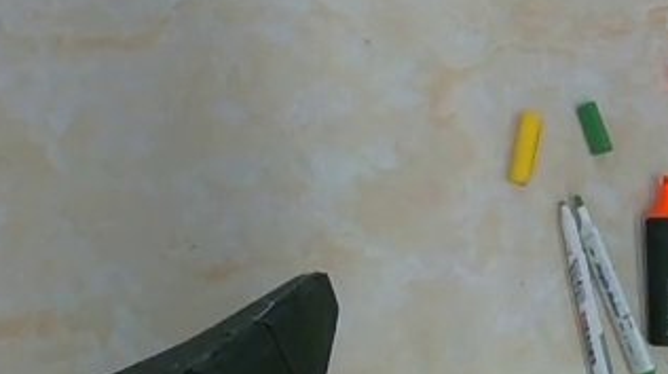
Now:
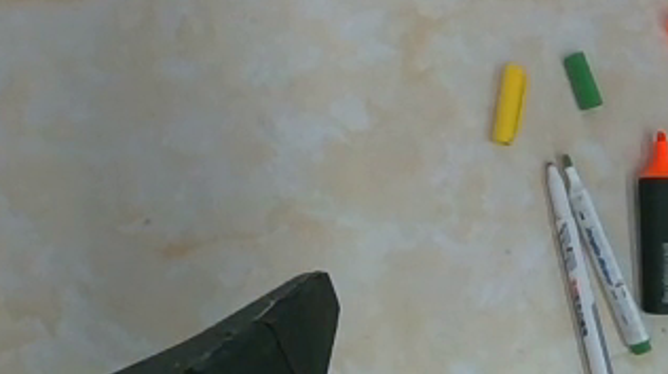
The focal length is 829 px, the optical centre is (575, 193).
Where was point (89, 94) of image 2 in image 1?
[148, 131]
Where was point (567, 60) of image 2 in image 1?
[580, 109]
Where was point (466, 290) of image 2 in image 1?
[482, 319]
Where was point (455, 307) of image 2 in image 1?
[472, 334]
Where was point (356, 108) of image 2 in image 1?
[385, 149]
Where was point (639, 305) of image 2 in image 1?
[645, 337]
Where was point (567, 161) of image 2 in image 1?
[579, 201]
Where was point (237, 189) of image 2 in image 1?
[276, 219]
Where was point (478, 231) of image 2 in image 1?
[495, 264]
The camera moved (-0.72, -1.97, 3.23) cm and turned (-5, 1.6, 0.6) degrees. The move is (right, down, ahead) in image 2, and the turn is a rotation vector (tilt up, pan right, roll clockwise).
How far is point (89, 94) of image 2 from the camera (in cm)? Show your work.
Match in image 1: (148, 131)
Lens distortion: small
Without the rotation = (148, 131) rotated by (5, -1.6, -0.6) degrees = (113, 61)
Shift in y = 61 - 94 = -33 px
Pixels from centre = 61 - 193 = -132 px
Depth = (focal length · move down - pixels from centre · move ahead) / shift = (829 · (-1.97) - (-132) · 3.23) / (-33) = (-1633.13 - (-426.36)) / (-33) = -1206.77 / (-33) = 36.6 cm
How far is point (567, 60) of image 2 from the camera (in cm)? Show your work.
Match in image 1: (580, 109)
Lens distortion: small
Without the rotation = (580, 109) rotated by (5, -1.6, -0.6) degrees = (555, 35)
Shift in y = 35 - 60 = -25 px
Pixels from centre = 35 - 193 = -158 px
Depth = (focal length · move down - pixels from centre · move ahead) / shift = (829 · (-1.97) - (-158) · 3.23) / (-25) = (-1633.13 - (-510.34)) / (-25) = -1122.79 / (-25) = 44.9 cm
